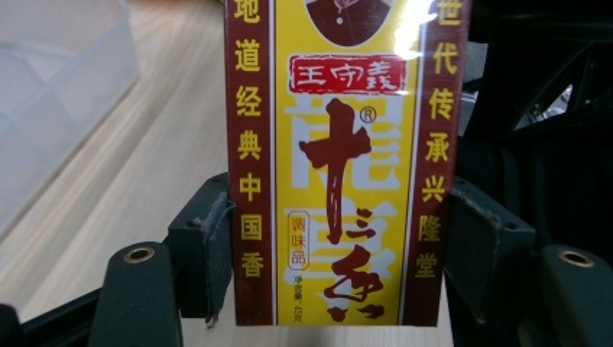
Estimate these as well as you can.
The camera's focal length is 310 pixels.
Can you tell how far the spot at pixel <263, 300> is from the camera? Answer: 8.9 centimetres
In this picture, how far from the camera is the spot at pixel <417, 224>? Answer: 8.3 centimetres
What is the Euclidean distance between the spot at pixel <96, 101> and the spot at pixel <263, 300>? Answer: 17.7 centimetres
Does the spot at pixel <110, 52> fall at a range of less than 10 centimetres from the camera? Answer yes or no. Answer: No
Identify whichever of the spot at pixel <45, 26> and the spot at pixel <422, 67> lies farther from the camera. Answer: The spot at pixel <45, 26>
